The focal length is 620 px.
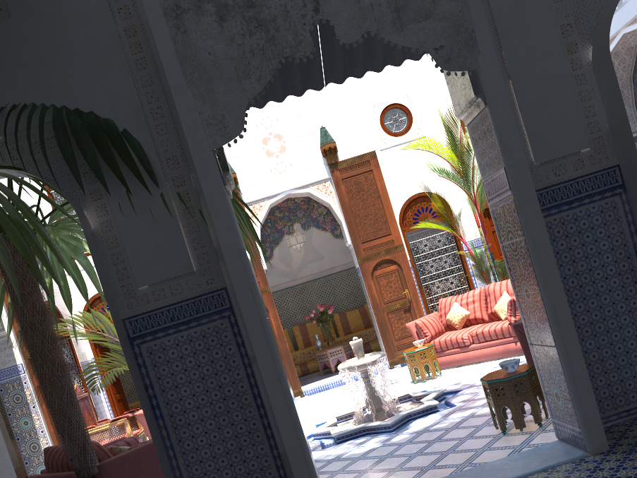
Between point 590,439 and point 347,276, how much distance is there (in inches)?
288

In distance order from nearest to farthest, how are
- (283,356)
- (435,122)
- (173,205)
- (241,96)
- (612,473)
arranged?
(612,473)
(241,96)
(173,205)
(283,356)
(435,122)

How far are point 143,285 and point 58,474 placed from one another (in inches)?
52.6

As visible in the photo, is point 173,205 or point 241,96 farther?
point 173,205

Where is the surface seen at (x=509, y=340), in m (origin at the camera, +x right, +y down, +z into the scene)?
(1.77, 0.94, 5.67)

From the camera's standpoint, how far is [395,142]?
7593mm

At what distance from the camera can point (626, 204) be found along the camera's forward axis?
9.29ft

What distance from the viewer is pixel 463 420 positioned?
390 cm

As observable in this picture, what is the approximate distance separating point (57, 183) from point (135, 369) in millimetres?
825

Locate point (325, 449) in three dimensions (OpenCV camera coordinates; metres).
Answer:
(0.05, 1.49, 4.24)

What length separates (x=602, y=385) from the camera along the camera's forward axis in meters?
2.73

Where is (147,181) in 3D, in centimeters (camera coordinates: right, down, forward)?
(-74, -24, 273)

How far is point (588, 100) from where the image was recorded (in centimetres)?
288

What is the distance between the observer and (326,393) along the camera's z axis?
690 centimetres

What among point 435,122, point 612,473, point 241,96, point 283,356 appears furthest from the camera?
point 435,122

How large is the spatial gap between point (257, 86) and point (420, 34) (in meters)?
0.67

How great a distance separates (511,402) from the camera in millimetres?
3273

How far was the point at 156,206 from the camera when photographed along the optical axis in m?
2.71

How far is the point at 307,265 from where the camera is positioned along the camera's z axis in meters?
9.68

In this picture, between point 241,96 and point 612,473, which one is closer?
point 612,473

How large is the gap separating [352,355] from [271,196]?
2.36 meters

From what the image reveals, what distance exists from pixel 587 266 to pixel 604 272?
3.3 inches

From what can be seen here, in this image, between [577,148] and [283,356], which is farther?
[283,356]
